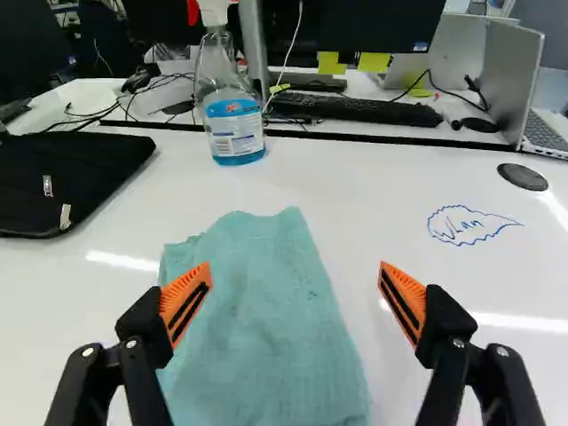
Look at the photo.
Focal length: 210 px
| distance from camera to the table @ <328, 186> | 38.2 centimeters |
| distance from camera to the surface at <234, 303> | 21.9 centimeters |
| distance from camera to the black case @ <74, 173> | 33.3 centimeters |
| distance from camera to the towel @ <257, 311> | 21.3 centimeters |
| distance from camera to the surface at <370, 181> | 39.3 centimeters |
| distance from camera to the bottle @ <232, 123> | 37.1 centimeters |
